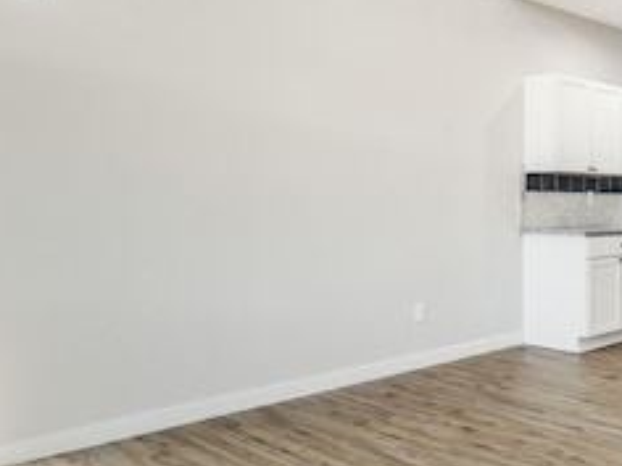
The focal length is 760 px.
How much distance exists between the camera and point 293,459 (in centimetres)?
364

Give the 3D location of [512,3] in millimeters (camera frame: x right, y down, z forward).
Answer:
(1576, -1808, 5719)

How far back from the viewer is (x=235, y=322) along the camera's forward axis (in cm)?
453

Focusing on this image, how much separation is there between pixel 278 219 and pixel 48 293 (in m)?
1.24

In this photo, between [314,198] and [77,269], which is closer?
[77,269]

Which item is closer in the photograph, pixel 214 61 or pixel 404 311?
pixel 214 61

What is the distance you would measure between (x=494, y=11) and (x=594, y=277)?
2174mm

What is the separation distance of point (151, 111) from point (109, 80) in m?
0.24

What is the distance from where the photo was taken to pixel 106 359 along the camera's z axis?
4.16 m

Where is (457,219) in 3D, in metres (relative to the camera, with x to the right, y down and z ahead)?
(1.07, -0.10, 5.44)

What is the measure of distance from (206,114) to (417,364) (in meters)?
2.19

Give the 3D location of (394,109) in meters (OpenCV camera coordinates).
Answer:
(0.58, -0.83, 5.09)

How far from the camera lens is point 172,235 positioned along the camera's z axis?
431cm

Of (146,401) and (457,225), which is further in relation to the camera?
(457,225)

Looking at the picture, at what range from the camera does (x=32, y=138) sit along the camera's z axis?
3.93m

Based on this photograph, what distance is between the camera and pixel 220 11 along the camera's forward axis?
14.5 ft

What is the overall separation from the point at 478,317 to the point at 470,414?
1568 mm

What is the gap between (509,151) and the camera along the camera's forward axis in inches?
226

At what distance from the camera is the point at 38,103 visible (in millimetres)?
3938

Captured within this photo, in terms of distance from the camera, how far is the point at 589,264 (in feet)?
17.4

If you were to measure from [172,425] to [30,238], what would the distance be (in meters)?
1.18
